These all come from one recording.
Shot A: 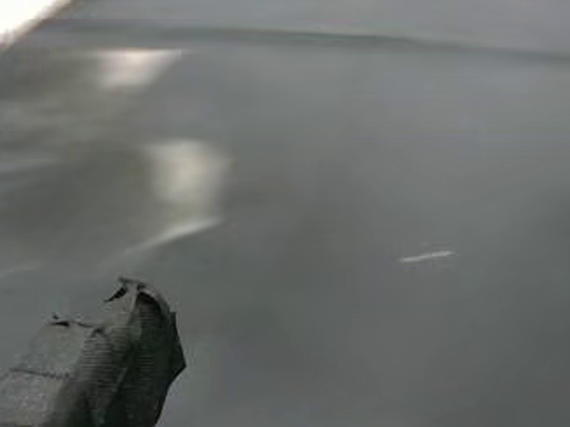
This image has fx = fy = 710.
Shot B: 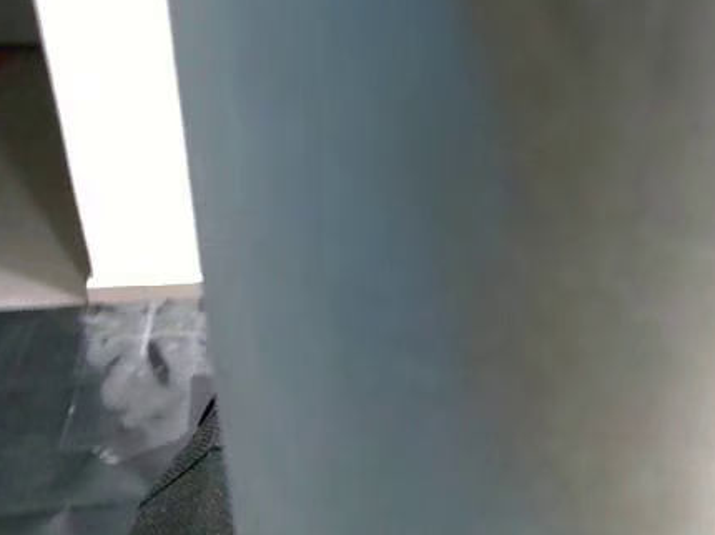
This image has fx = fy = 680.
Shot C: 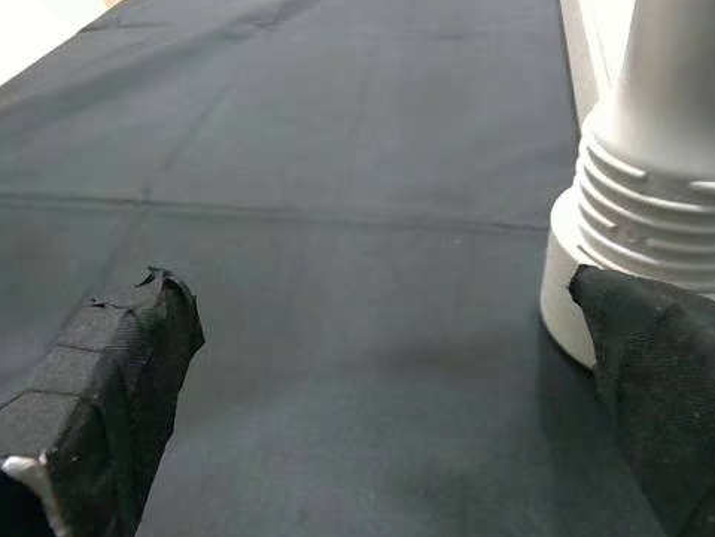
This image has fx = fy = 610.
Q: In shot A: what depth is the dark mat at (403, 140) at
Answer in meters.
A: It's 0.201 meters away.
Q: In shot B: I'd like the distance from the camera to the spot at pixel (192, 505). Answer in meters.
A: Approximately 0.070 meters.
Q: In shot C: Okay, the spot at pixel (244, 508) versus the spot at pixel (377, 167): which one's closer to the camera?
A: The spot at pixel (244, 508) sits closer.
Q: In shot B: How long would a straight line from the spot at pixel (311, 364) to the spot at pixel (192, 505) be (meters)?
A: The distance is about 0.030 meters.
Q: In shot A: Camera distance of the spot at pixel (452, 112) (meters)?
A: Roughly 0.209 meters.
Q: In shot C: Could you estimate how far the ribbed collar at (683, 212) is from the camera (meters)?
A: The depth is 0.139 meters.
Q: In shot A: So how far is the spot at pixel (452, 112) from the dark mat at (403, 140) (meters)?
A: 0.020 meters
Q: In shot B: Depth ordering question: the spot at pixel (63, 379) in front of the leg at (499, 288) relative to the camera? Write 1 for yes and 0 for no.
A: 0
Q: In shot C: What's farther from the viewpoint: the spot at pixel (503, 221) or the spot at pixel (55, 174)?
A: It's the spot at pixel (55, 174).
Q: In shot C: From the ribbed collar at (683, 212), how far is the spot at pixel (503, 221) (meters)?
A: Best guess: 0.107 meters.
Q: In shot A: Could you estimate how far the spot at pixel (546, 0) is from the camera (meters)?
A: Approximately 0.259 meters.
